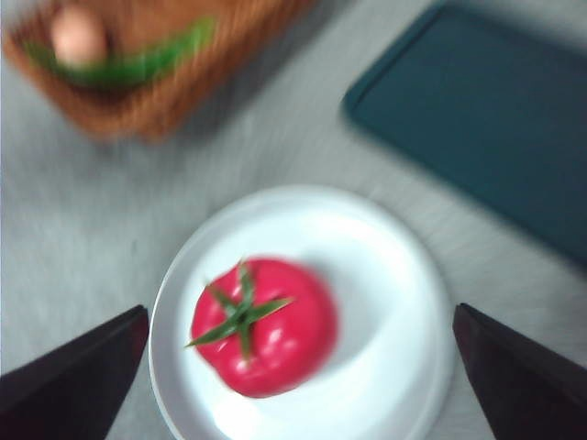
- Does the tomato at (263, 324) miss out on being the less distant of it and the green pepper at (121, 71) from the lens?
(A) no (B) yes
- (A)
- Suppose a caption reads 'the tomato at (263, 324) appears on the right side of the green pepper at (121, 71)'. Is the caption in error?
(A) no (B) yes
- (A)
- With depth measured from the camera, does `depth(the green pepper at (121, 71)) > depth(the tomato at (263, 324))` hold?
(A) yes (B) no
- (A)
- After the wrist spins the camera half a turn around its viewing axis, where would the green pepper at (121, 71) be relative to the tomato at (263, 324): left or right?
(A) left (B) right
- (B)
